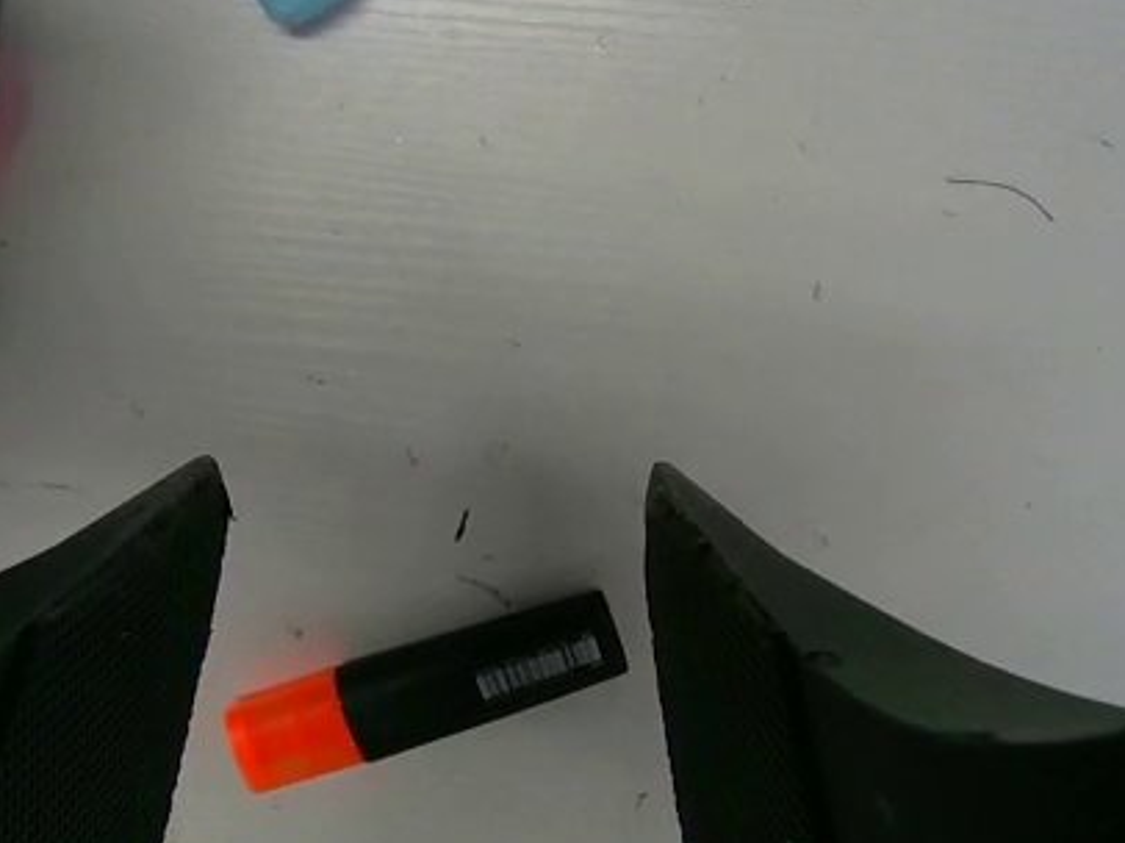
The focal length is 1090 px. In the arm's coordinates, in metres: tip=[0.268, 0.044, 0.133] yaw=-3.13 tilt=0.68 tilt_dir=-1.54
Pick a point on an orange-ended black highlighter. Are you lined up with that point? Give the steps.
Orange-ended black highlighter: pixel (422, 689)
Where the gripper would land, going straight down: (461, 326)
Offset right in the picture ≈ -0.009 m
Offset up in the picture ≈ -0.091 m
Picture right, in the arm's axes = (cos(yaw), sin(yaw)) = (cos(-3.13), sin(-3.13)) = (-1.000, -0.012)
Picture up, in the arm's axes = (-sin(yaw), cos(yaw)) = (0.012, -1.000)
Move = offset right * picture right + offset up * picture up = -0.009 * (-1.000, -0.012) + (-0.091) * (0.012, -1.000) = (0.008, 0.091) m
Goal = tip + move = (0.268, 0.044) + (0.008, 0.091) = (0.276, 0.135) m
Length of the move = sqrt(0.008^2 + 0.091^2) = 0.091 m
Lined up (within 0.02 m)? 0.091 >= 0.02, so no
